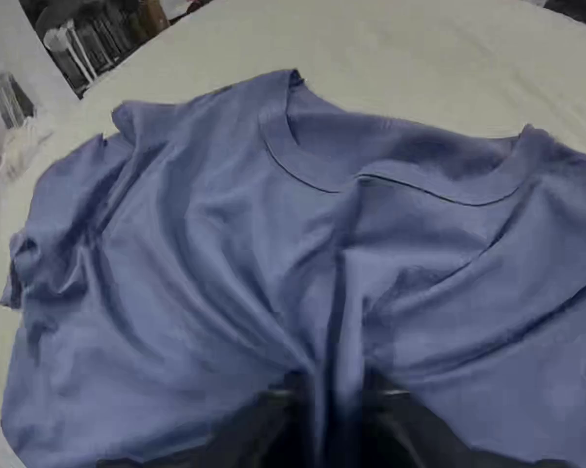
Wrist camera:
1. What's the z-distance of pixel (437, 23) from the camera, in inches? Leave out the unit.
10.7
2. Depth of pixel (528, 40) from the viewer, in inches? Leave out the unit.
9.4
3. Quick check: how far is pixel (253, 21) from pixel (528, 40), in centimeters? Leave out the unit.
41.9
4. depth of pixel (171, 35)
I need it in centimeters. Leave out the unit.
44.0
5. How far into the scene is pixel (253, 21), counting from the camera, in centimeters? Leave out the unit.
35.7
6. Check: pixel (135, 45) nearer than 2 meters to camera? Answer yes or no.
No
